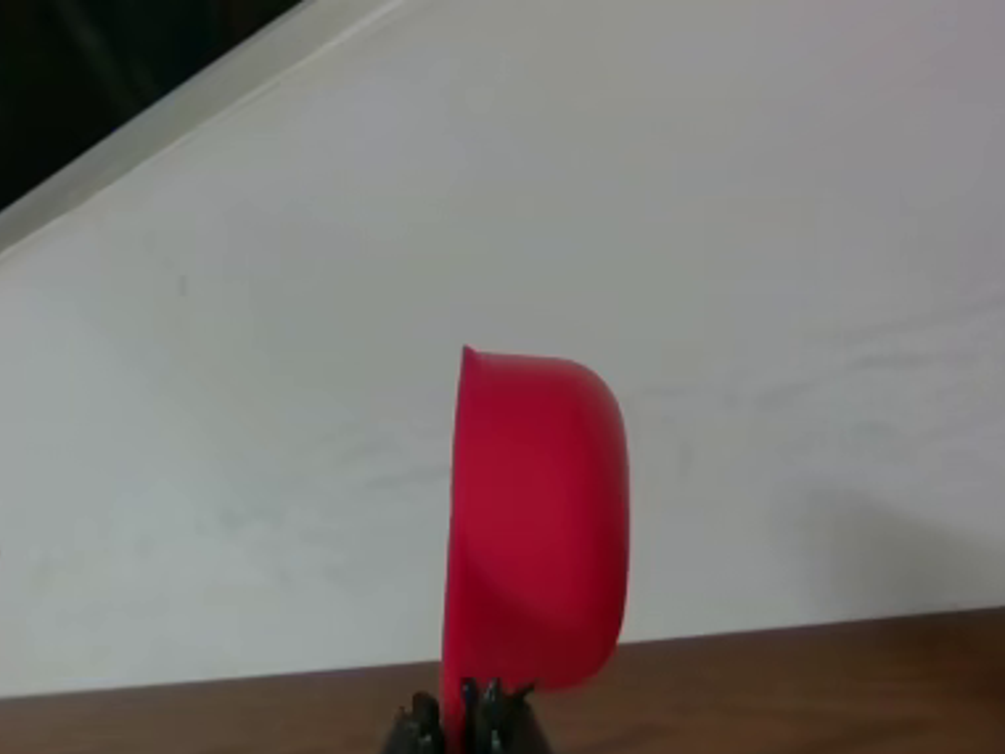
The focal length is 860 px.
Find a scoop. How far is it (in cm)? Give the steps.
Location: (535, 591)
Endpoints: (450, 543), (627, 552)
Size in the image = √((627 − 450)² + (552 − 543)²) = 177 px
Actual size ≈ 2.2 cm
Depth = focal length × actual size / size in the image = 860 × 2.2 / 177 = 10.7 cm
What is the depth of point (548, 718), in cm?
48.8
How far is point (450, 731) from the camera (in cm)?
9.2
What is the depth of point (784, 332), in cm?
36.7
